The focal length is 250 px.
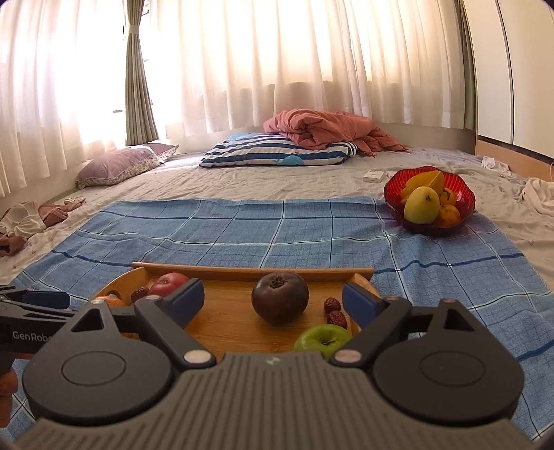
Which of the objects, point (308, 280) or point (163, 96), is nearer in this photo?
point (308, 280)

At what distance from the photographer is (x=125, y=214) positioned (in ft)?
2.024

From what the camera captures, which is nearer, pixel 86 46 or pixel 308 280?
pixel 308 280

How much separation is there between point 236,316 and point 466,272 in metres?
0.345

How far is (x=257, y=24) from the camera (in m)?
1.251

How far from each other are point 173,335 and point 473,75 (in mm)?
1882

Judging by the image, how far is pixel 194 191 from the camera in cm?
82.1

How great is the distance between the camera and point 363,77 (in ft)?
4.273

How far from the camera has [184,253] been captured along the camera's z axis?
0.441m

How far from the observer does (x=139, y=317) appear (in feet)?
0.244

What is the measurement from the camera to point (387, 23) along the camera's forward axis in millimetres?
1129

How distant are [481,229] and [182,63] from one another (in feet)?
5.752

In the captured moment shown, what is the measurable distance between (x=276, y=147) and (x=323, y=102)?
601mm

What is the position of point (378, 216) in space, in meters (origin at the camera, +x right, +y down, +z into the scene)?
(0.226, -0.009, 0.524)

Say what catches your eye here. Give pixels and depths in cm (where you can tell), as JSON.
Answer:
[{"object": "red glass bowl", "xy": [461, 194]}, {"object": "dark tomato", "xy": [279, 297], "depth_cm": 26.0}, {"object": "green apple", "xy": [324, 339], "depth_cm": 18.8}]

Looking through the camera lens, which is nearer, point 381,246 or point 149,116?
point 381,246

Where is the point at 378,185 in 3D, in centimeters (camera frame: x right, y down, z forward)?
(32.7, -10.9, 75.3)

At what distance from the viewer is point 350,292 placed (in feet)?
0.400
